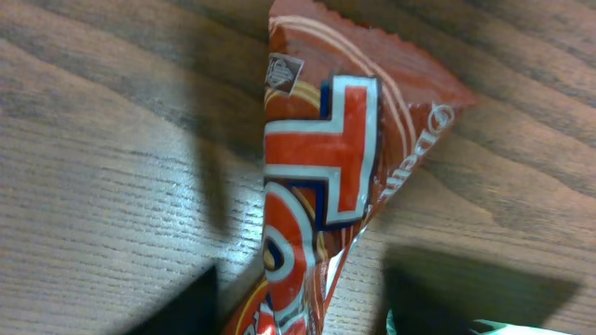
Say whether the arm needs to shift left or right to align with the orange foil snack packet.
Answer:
Right
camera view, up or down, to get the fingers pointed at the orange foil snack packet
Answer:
Up
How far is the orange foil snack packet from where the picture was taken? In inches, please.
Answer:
Roughly 2.9in
